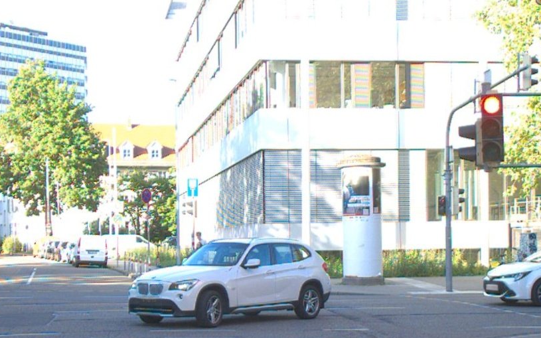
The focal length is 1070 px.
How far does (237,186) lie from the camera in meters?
56.1

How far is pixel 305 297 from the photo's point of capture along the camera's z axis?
20.8 m

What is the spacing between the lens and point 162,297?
1903 cm

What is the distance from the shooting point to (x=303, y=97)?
143 ft

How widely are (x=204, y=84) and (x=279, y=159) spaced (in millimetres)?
25813

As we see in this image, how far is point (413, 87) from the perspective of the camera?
48715 millimetres

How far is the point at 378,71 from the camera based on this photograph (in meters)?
54.0

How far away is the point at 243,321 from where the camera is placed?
20248 mm

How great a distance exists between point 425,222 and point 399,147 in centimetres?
339

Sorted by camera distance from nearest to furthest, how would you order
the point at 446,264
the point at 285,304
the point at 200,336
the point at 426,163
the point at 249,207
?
the point at 200,336 → the point at 285,304 → the point at 446,264 → the point at 249,207 → the point at 426,163

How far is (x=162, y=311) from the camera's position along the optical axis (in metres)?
19.2

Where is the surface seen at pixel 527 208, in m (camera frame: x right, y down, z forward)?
(11.32, 1.66, 47.63)

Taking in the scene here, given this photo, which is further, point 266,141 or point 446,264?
point 266,141

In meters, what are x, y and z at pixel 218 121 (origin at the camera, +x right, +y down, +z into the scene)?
(-3.15, -2.69, 64.66)

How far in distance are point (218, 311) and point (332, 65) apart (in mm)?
34804

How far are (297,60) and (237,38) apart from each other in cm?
867

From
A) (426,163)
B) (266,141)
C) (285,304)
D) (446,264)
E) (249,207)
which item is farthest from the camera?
(426,163)

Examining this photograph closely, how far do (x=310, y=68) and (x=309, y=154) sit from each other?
232 inches

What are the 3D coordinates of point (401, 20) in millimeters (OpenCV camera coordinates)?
(5851, -6280, 48639)

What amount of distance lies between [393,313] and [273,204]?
2520 cm

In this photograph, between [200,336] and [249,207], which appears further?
[249,207]

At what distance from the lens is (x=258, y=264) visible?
19905 mm
